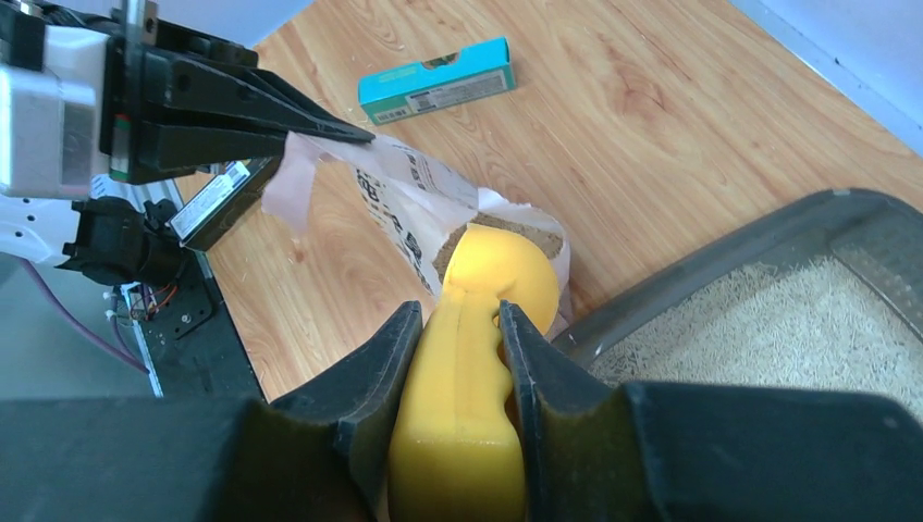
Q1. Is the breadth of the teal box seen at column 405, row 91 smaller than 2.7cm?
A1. No

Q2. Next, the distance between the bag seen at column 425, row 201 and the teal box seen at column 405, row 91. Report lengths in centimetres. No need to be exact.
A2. 33cm

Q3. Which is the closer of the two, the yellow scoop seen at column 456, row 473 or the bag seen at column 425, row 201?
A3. The yellow scoop

